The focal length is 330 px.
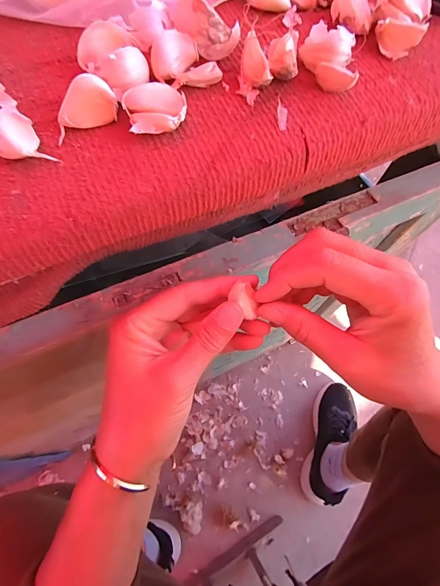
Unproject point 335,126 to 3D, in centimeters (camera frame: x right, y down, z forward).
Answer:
(6.7, -9.7, 19.0)

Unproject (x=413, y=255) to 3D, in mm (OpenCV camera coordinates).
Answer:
(597, -115, 1007)

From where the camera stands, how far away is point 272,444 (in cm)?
79.8

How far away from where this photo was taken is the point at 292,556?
2.350ft

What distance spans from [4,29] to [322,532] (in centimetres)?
94.8

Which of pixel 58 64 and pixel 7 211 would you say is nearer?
pixel 7 211

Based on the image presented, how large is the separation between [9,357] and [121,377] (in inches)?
3.94

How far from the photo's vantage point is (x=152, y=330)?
8.36 inches

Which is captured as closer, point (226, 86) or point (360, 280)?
point (360, 280)

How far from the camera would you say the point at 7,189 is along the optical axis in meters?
0.16

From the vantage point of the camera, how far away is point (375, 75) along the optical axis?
20.5cm

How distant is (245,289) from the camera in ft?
0.67

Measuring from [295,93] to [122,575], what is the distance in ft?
1.14

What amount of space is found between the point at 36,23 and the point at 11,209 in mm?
138

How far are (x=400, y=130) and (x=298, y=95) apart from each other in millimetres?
70

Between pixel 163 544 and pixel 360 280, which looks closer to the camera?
pixel 360 280

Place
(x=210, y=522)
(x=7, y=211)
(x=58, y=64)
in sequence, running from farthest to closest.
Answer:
(x=210, y=522) > (x=58, y=64) > (x=7, y=211)

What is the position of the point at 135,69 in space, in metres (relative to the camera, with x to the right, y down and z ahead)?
(-0.046, -0.122, 0.178)

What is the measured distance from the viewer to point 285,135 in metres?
0.18

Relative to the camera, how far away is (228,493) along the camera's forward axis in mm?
749

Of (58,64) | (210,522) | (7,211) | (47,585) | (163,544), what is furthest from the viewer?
(210,522)

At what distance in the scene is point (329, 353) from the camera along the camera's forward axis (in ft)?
0.64

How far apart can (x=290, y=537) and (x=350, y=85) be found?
0.86 m
